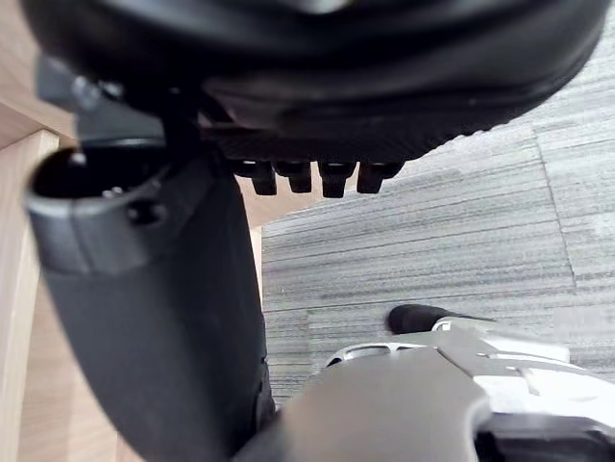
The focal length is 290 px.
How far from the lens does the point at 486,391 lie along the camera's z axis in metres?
0.064

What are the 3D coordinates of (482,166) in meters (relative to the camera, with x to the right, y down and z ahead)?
(0.334, -0.130, 0.575)

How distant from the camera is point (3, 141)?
307mm

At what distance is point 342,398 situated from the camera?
0.069m

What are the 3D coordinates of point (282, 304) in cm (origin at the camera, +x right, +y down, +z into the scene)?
(-7.3, 16.5, 66.9)

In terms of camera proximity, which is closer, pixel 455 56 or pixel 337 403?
pixel 455 56

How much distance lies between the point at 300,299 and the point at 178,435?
1.972 ft

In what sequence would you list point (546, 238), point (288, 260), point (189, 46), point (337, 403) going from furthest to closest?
point (288, 260) > point (546, 238) > point (337, 403) > point (189, 46)

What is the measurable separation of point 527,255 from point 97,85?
0.630m

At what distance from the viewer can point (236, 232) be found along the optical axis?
65 mm

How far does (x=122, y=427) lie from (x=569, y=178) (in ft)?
2.261

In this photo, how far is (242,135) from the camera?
2.35 inches

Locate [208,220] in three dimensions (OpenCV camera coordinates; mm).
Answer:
(-21, -2, 56)

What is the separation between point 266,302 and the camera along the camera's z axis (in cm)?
68.5

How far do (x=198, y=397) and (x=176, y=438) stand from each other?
1.4 cm

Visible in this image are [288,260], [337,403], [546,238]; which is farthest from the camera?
[288,260]

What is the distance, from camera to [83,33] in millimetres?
39

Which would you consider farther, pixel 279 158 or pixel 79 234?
pixel 279 158

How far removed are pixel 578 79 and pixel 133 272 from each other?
2.582 ft

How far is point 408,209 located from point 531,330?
0.299 meters

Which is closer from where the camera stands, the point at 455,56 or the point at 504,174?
the point at 455,56

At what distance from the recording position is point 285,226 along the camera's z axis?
709 millimetres

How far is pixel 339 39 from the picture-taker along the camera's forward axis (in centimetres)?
4.3
